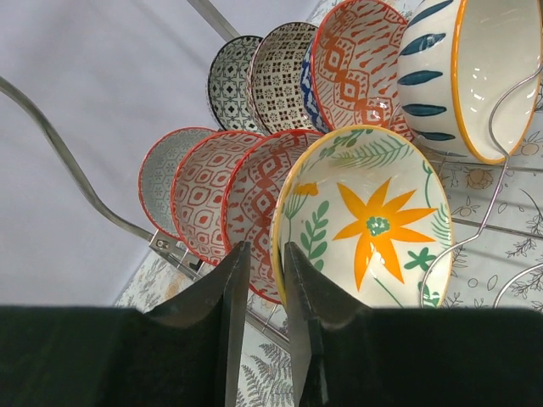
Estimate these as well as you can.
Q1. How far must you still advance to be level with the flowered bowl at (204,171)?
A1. 100 mm

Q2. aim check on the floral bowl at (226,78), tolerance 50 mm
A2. no

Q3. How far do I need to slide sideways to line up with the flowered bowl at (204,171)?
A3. left: 48 mm

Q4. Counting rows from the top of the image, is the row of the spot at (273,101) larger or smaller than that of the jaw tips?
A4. smaller

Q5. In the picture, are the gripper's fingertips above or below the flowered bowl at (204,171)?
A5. below

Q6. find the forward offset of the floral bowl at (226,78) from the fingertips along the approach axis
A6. 236 mm

